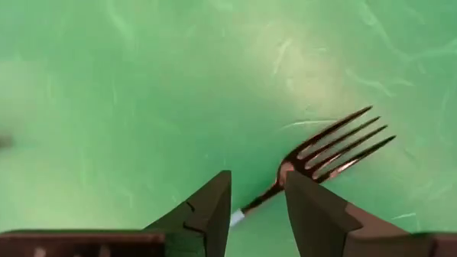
1. Before grasping the pale blue handle at (238, 216), what lateral and vertical alignment move is needed?
(A) 0.4 inches left; 1.3 inches down
(B) 0.4 inches left; 1.3 inches up
A
2. Along the tool's pointing axis, how far past the tip is the pale blue handle at (238, 216)?
0.8 inches.
